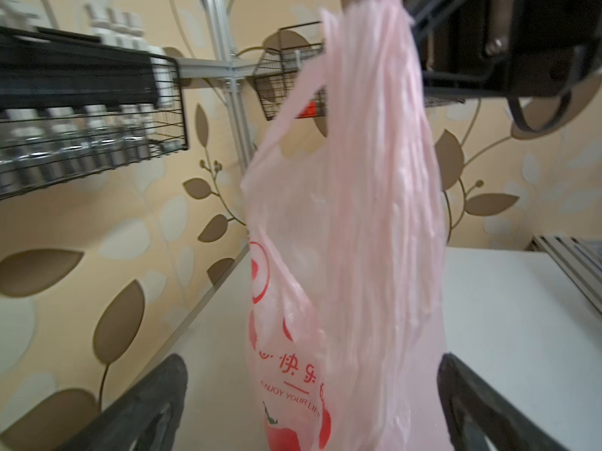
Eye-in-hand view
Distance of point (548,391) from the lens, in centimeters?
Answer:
About 31.0 centimeters
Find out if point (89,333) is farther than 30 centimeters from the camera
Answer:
Yes
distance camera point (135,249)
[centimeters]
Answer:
About 42.8 centimeters
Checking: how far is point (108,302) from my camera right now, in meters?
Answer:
About 0.391 meters
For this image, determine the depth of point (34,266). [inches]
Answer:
About 12.3 inches
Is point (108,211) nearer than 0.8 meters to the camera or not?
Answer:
Yes
